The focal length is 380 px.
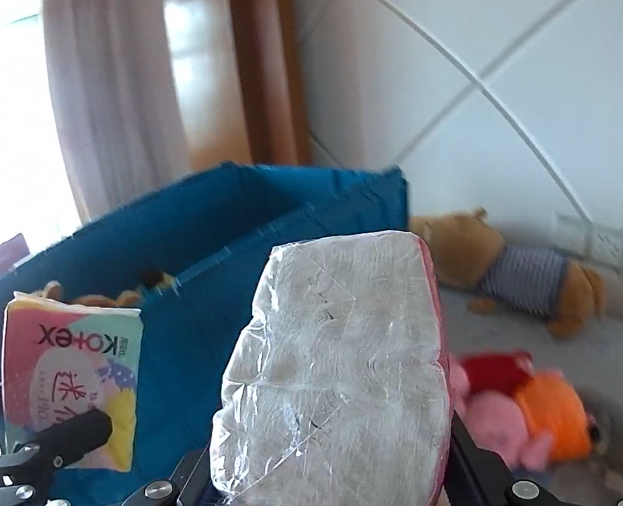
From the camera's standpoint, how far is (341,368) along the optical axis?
0.084 meters

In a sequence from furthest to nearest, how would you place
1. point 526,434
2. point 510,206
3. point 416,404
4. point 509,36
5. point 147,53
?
point 147,53 → point 510,206 → point 509,36 → point 526,434 → point 416,404

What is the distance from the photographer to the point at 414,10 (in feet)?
2.198

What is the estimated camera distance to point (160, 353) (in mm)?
269

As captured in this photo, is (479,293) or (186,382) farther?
(479,293)

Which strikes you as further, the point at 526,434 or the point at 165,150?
the point at 165,150

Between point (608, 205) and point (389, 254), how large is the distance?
73.5 cm

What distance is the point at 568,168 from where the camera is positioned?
1.985ft

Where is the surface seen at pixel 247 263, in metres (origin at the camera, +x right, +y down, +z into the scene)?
(-0.058, 0.009, 0.338)

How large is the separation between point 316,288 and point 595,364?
65.1 cm

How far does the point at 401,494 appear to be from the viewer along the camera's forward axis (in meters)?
0.064

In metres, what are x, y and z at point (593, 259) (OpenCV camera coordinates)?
(0.580, -0.012, 0.619)

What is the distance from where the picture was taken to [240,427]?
0.079 m

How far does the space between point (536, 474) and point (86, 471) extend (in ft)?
1.597

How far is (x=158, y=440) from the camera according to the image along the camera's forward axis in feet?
0.890

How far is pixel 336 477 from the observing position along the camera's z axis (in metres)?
0.068

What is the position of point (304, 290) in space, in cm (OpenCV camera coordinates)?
(-0.2, 1.0, 10.1)

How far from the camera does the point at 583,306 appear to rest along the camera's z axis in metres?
0.543

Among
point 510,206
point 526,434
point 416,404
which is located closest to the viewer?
point 416,404

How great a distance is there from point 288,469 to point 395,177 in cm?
48.9

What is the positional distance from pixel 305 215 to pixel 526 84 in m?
0.553

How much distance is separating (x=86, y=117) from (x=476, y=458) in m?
1.585

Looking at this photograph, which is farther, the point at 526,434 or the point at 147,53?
the point at 147,53
